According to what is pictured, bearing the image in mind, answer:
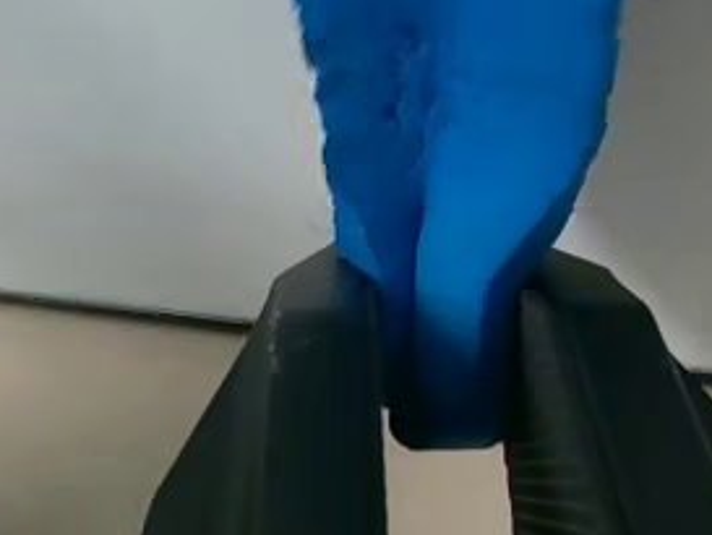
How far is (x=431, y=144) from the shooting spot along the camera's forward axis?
84 millimetres

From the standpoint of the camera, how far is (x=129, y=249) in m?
0.166

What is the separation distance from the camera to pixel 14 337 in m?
0.197

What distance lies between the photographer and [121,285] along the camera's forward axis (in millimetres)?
178

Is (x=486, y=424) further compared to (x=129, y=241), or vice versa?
(x=129, y=241)

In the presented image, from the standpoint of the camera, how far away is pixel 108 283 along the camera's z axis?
17.8cm

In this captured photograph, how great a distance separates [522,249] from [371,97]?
0.017m

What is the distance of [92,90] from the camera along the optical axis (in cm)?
13.2

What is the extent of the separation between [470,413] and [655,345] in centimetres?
1.8

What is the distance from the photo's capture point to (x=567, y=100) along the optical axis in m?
0.081

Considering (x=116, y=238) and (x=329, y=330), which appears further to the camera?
(x=116, y=238)

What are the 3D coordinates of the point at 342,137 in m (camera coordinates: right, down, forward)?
(-0.001, -0.011, 0.084)

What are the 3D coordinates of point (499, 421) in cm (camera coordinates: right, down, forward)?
(1.2, 1.3, 9.0)

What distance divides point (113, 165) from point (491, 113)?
78mm

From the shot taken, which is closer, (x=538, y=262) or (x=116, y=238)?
(x=538, y=262)

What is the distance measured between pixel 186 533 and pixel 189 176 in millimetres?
84

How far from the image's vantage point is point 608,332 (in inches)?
3.09

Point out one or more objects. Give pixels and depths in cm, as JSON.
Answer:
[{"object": "eraser", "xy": [457, 9], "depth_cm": 8.2}]
